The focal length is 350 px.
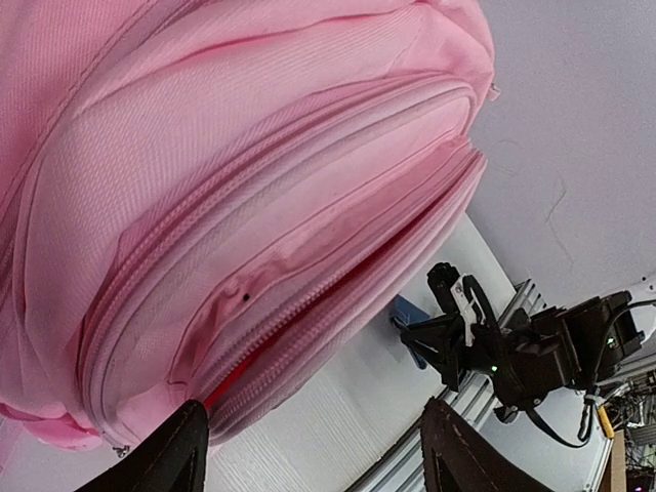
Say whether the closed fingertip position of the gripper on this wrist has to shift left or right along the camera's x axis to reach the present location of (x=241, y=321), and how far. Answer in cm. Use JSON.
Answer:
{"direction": "left", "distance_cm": 2.2}

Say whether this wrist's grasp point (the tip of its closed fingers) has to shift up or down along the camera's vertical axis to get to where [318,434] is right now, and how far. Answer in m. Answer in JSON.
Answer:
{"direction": "down", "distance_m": 0.188}

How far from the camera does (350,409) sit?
0.418m

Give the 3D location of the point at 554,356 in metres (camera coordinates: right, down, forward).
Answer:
(0.204, 0.101, 0.245)

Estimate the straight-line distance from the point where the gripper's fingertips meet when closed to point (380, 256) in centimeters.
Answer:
5.2

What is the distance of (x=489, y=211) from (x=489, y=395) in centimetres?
40.3

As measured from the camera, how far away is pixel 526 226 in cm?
66.9

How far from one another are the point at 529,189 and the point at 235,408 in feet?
2.413

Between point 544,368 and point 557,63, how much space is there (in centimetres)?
57.5

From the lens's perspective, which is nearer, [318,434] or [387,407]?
[318,434]

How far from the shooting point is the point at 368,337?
0.481 m

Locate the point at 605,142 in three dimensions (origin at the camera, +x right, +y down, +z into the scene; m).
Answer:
(0.538, -0.182, 0.487)

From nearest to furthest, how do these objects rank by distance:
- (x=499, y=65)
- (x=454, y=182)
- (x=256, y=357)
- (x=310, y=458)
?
(x=256, y=357) < (x=454, y=182) < (x=310, y=458) < (x=499, y=65)

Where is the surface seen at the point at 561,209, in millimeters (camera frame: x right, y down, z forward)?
(498, -62, 599)

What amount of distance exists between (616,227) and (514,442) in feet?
1.503

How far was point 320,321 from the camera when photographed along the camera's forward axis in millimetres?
94

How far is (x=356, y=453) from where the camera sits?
391 millimetres

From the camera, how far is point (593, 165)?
1.702 ft

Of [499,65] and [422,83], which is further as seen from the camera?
[499,65]

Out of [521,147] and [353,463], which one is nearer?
[353,463]

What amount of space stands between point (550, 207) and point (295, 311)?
0.719 meters

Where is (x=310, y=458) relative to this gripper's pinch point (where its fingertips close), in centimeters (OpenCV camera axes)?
(-1.1, 21.2, 27.1)

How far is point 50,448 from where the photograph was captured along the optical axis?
245mm

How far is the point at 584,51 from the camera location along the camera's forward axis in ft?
1.477

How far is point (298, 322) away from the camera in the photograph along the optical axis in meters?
0.094

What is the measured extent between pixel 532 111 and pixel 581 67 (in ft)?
0.465

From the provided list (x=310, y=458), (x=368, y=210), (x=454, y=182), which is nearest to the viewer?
(x=368, y=210)
